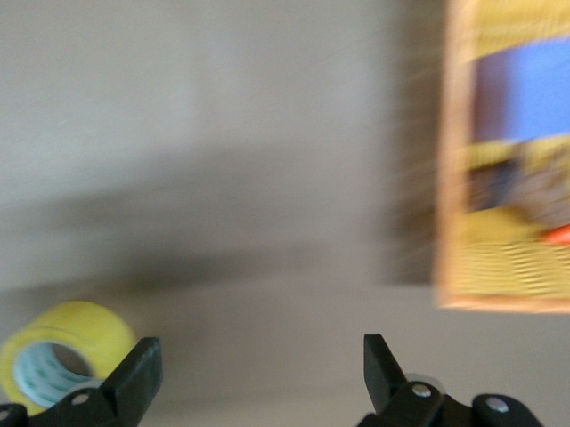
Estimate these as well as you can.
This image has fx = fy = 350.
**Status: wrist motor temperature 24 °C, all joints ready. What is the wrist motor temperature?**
24 °C

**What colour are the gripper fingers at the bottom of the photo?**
The gripper fingers are black.

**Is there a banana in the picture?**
No, there isn't.

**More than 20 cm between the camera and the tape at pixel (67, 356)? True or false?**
true

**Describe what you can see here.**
A blurry view of a grey surface with a roll of tape at the lower left, a wood-edged container holding some items at the right, and two black gripper fingers at the bottom.

